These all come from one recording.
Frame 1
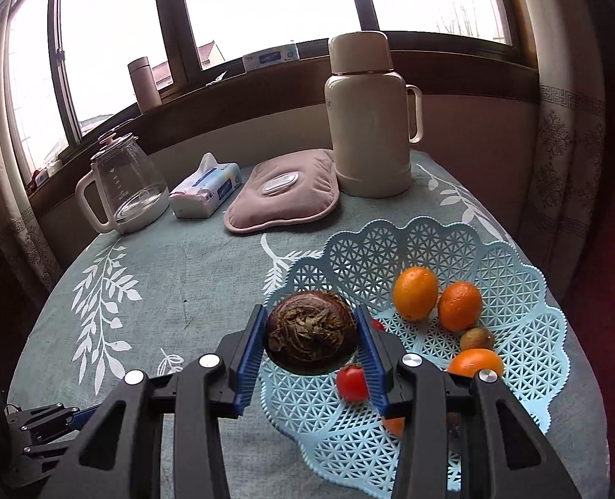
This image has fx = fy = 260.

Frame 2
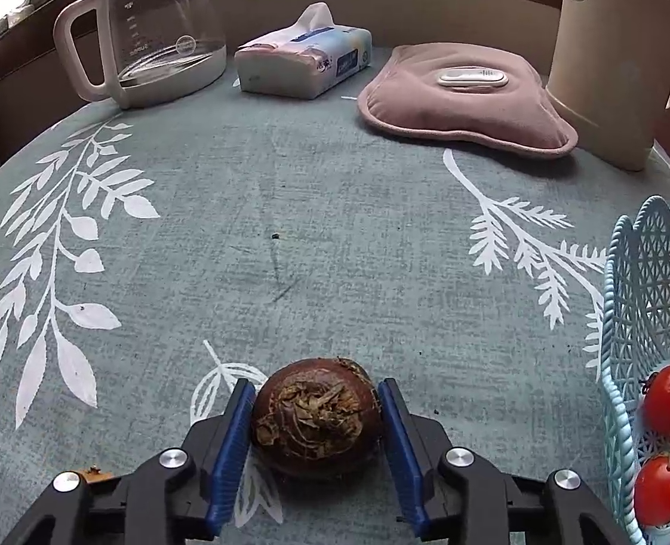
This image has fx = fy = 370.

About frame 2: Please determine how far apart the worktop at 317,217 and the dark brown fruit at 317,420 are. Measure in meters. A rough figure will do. roughly 0.12 m
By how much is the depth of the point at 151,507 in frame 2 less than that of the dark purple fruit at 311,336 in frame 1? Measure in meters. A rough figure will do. 0.04 m
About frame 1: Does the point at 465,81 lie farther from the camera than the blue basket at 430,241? yes
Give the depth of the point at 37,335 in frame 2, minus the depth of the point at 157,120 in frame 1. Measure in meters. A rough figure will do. -0.38 m
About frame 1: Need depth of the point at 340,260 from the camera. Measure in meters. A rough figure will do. roughly 0.22 m
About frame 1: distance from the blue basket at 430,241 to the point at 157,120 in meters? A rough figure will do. roughly 0.68 m
